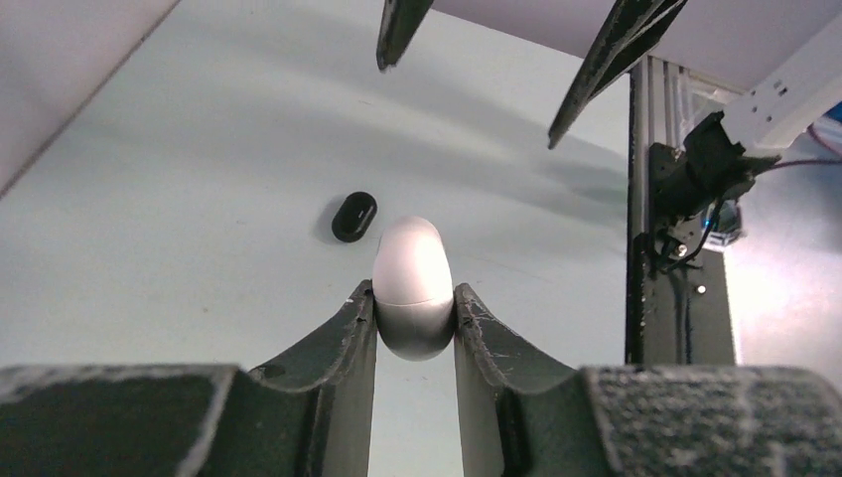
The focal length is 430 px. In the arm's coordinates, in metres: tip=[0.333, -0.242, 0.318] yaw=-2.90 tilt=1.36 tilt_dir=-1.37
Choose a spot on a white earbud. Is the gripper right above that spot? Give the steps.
White earbud: pixel (410, 277)
Going straight down, the gripper lands at: (419, 293)
Gap right in the picture ≈ -0.006 m
Gap up in the picture ≈ -0.007 m, ignoring height (the point only appears above the landing spot because of the viewpoint)
Picture right, in the arm's axes = (cos(yaw), sin(yaw)) = (cos(-2.90), sin(-2.90)) = (-0.971, -0.239)
Picture up, in the arm's axes = (-sin(yaw), cos(yaw)) = (0.239, -0.971)
Move = gap right * picture right + gap up * picture up = -0.006 * (-0.971, -0.239) + (-0.007) * (0.239, -0.971) = (0.004, 0.008) m
Target = tip + move = (0.333, -0.242) + (0.004, 0.008) = (0.337, -0.234) m
Distance to move = sqrt(0.004^2 + 0.008^2) = 0.009 m
Lined up (within 0.02 m)? 0.009 < 0.02, so yes
